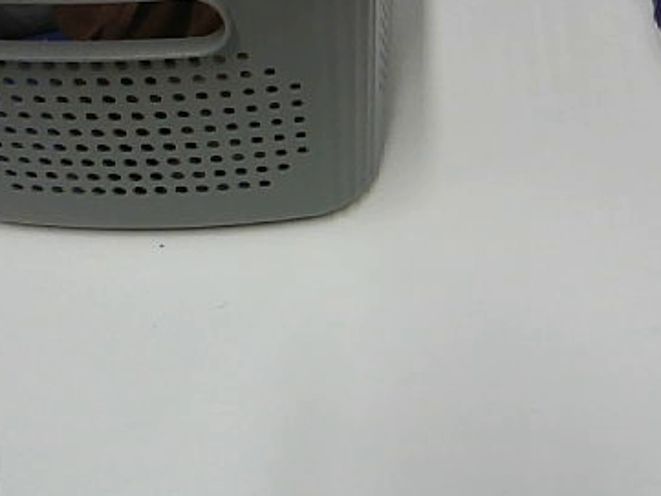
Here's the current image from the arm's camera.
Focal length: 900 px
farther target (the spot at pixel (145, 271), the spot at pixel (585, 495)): spot at pixel (145, 271)
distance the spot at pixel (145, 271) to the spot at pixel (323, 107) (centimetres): 12.9
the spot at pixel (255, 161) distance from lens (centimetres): 43.4
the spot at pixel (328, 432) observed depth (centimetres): 39.9
